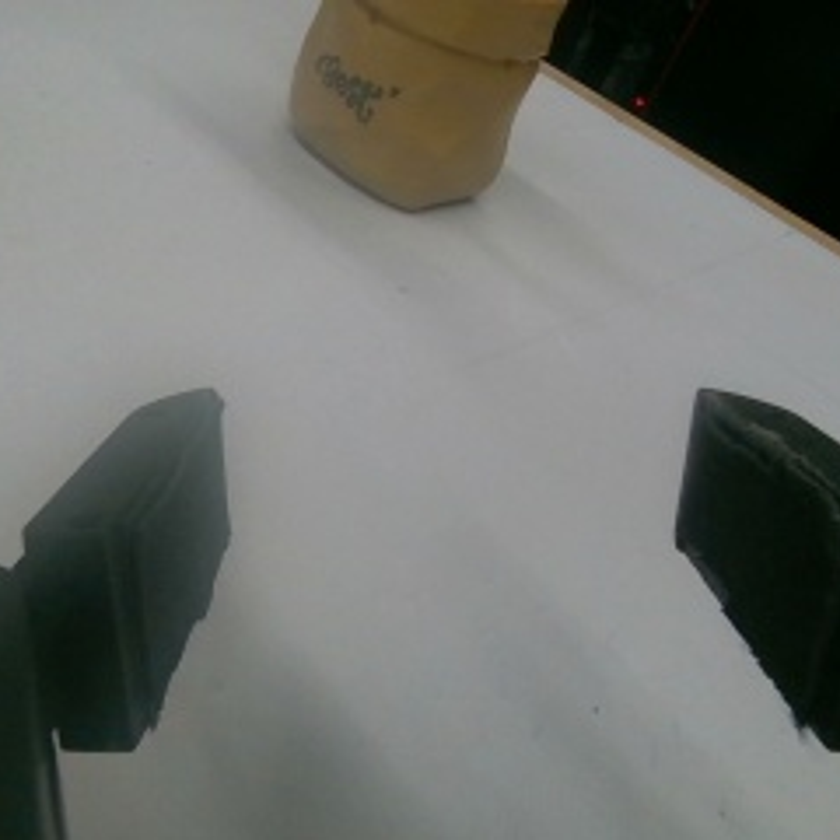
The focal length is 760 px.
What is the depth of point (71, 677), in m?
0.070
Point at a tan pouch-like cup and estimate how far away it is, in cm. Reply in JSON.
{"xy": [414, 75], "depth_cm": 24.5}
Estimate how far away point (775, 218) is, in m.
0.404
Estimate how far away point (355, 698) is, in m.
0.134
